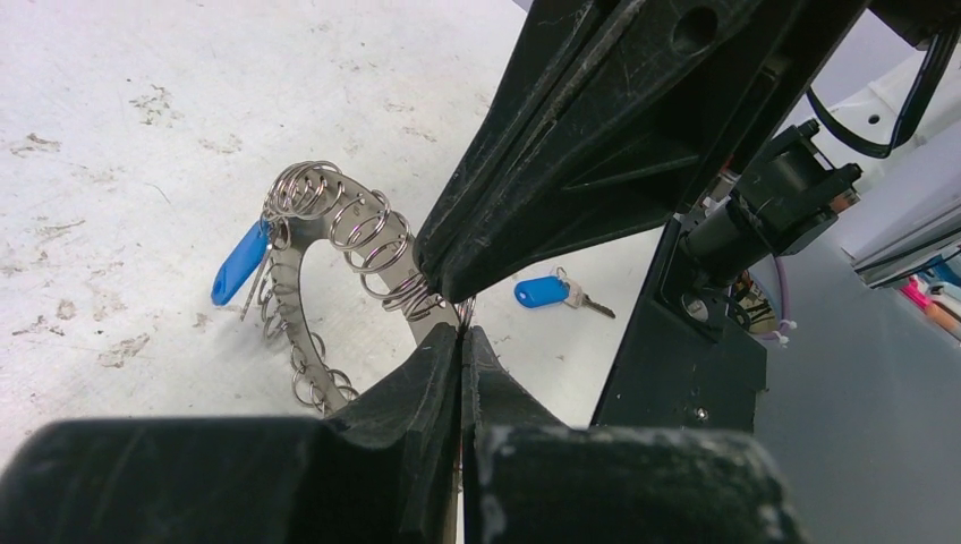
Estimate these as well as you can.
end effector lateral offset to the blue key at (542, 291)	5.2 cm right
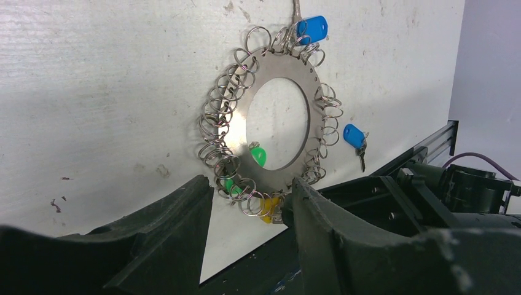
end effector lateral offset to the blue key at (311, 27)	5.3 cm right
